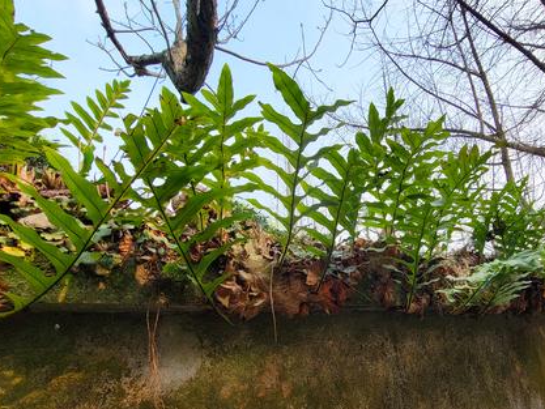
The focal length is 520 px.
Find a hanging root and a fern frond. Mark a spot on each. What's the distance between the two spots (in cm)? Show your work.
Hanging root: at (154, 370), depth ~ 95.3 cm
Fern frond: at (89, 197), depth ~ 82.5 cm
Gap across the image ~ 31.4 cm
Depth gap = 95.3 - 82.5 = 12.8 cm
Total distance = sqrt(gap across the image**2 + depth gap**2) = sqrt(31.4**2 + 12.8**2) = 33.9 cm
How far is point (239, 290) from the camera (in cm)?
100.0
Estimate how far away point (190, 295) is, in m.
0.989
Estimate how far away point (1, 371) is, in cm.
83.6
